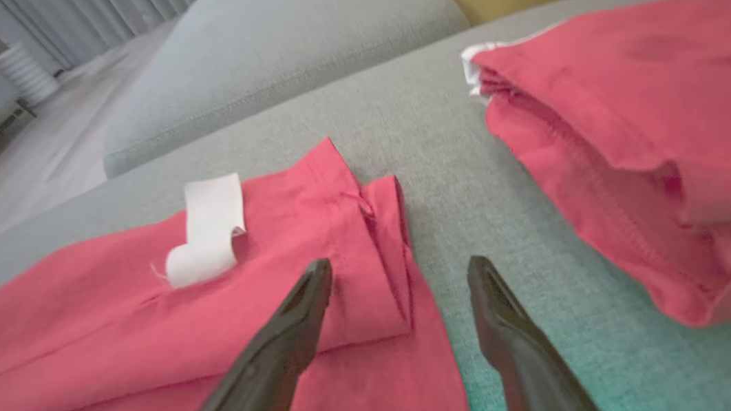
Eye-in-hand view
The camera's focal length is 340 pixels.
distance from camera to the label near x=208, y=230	6.1 inches
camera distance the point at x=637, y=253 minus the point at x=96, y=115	-71.6 inches
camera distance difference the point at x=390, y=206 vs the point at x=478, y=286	1.9 inches
